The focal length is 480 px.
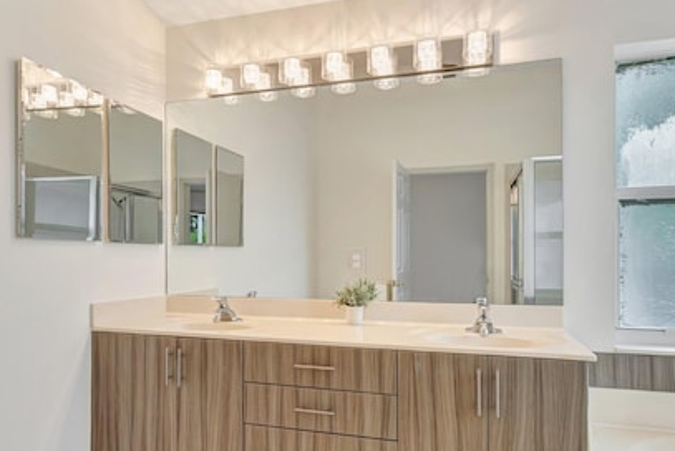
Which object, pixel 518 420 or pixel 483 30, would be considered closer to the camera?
pixel 518 420

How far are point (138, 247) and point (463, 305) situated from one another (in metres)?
1.59

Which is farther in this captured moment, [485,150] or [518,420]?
[485,150]

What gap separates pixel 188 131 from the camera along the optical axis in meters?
2.63

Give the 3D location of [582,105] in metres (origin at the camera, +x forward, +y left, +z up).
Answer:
(2.12, -1.04, 0.51)

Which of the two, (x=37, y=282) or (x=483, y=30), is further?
(x=483, y=30)

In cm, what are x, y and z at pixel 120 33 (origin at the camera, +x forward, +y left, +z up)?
(231, 103, 90)

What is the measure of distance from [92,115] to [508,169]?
1.84m

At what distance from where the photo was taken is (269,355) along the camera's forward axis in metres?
1.85

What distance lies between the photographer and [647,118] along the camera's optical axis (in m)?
2.20

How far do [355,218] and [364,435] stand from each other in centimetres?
104

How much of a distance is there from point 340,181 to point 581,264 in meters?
1.14

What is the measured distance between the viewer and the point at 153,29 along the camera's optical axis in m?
2.57

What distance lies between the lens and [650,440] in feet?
5.90

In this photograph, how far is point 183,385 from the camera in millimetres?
1944

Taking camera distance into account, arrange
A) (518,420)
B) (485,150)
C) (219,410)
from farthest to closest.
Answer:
(485,150) → (219,410) → (518,420)

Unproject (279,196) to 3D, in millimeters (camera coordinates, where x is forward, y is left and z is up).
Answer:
(2520, 304, 146)

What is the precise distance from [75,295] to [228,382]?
74cm

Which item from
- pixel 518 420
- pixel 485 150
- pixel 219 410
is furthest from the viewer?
pixel 485 150

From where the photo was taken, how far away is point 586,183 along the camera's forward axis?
2.09 metres

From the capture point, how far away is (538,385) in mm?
1579

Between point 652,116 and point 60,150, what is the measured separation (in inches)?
98.7

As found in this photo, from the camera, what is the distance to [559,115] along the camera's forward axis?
214 centimetres
